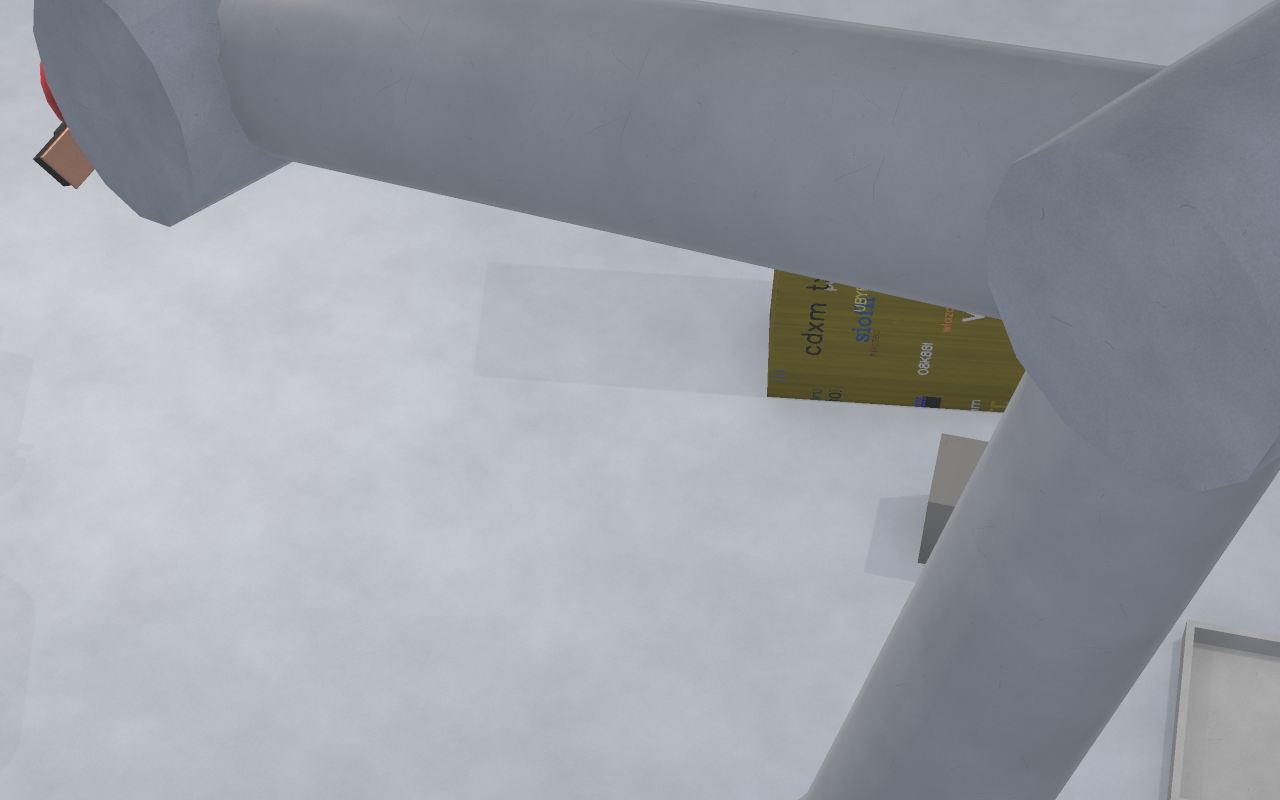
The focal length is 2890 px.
Q: the camera and pixel 1218,338 more than 400 millimeters apart?
(1) Yes (2) No
A: (1)
Q: Report the depth value at pixel 902,320.
(1) 1511 millimeters (2) 959 millimeters
A: (1)
Q: how far away is pixel 675,67 from the camera in this shot
(1) 916 millimeters (2) 1617 millimeters
A: (1)
Q: In three-dimensional space, how far apart are pixel 675,67 and pixel 303,173?
(1) 779 millimeters (2) 1639 millimeters (3) 371 millimeters (4) 176 millimeters
A: (1)
Q: Which is nearer to us in this shot, pixel 740,709 or pixel 539,180?
(1) pixel 539,180 (2) pixel 740,709
A: (1)
